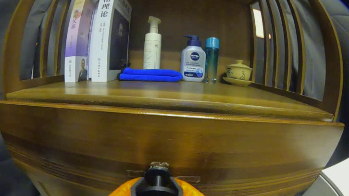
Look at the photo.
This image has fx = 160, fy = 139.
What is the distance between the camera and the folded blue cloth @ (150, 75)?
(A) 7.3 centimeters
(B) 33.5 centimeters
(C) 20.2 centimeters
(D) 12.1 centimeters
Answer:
B
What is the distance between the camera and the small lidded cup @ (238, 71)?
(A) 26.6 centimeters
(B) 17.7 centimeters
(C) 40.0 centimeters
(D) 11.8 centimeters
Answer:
C
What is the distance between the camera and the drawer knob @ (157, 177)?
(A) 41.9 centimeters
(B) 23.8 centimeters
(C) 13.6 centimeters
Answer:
C
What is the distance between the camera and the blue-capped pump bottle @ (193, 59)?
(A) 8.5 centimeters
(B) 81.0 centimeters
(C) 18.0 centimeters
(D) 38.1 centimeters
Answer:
D
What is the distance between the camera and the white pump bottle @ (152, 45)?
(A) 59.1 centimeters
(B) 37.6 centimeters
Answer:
B
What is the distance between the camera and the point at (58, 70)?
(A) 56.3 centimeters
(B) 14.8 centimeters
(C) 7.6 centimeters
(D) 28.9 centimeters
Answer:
D
